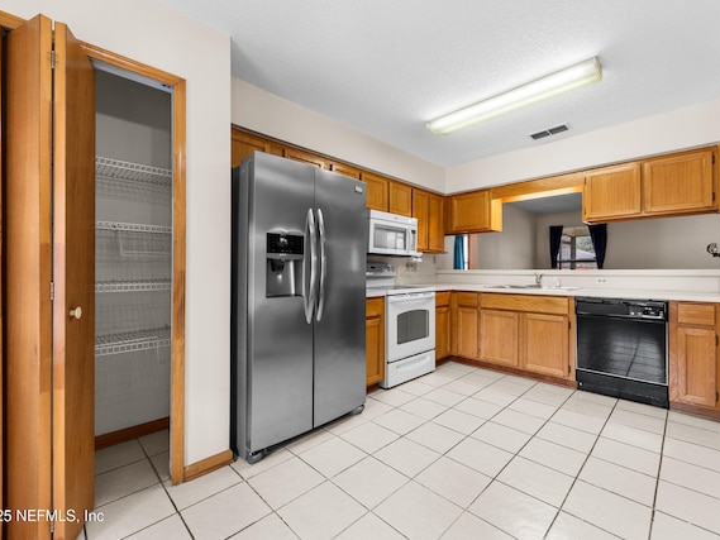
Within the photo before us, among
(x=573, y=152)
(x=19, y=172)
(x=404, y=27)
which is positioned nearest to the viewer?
(x=19, y=172)

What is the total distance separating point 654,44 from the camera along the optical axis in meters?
2.06

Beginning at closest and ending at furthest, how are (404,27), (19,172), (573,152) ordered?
(19,172) < (404,27) < (573,152)

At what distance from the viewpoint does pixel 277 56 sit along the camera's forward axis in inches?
90.6

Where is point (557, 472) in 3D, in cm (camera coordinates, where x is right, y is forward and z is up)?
(115, 188, -117)

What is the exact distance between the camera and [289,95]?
281 cm

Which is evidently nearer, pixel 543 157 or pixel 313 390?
pixel 313 390

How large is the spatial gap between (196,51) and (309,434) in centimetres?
256

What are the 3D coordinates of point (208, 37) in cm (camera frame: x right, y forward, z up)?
(-90, 202, 139)

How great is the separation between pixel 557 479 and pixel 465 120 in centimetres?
284

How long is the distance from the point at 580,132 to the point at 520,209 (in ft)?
13.0

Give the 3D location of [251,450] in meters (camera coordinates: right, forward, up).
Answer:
(-0.65, 2.03, -1.09)

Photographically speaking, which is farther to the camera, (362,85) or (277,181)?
(362,85)

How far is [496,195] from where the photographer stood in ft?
13.6

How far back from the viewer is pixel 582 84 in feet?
7.55

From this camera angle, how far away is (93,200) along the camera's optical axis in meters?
1.68

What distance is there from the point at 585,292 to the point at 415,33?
8.99 ft

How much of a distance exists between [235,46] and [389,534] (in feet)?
9.55

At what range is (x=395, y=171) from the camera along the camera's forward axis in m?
3.90

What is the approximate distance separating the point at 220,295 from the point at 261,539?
125 centimetres

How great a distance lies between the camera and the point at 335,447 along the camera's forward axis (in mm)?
2208

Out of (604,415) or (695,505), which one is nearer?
(695,505)

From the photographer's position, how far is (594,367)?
120 inches
